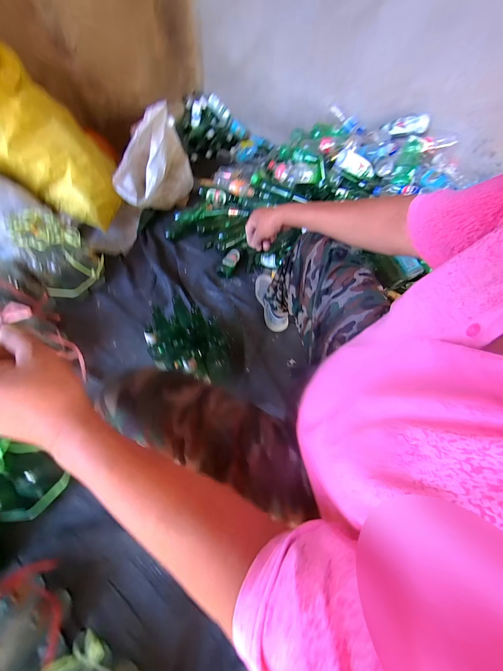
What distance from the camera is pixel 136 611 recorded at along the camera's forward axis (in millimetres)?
608

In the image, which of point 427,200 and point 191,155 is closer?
point 427,200

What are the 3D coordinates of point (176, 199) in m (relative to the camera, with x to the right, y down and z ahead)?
(-0.382, -0.690, 1.253)

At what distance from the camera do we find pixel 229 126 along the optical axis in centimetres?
149.6

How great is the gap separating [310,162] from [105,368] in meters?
1.189

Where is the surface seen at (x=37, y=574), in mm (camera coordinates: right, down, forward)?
(-512, 573, 590)

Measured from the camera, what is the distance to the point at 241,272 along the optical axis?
1131 millimetres

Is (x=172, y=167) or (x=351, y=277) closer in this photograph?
(x=351, y=277)

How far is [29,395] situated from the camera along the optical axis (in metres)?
0.226

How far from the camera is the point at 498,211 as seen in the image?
27.7cm

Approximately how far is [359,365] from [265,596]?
24.1cm

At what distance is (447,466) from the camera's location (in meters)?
0.150

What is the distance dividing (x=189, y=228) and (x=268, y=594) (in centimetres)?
125.6

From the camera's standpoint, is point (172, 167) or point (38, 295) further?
point (172, 167)

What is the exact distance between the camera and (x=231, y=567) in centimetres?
22.7

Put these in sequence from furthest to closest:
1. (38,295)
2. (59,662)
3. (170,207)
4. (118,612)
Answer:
(170,207) > (38,295) > (118,612) > (59,662)

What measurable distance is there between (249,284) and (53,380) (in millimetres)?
959

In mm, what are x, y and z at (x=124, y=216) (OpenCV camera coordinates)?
(-587, -547, 1134)

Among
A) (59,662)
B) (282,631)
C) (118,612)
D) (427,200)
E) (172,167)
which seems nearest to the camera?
(282,631)

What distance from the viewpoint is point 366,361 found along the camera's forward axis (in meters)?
0.298

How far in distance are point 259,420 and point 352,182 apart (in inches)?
44.08

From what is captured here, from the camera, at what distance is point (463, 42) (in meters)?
1.013

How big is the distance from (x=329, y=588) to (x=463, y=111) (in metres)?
1.524
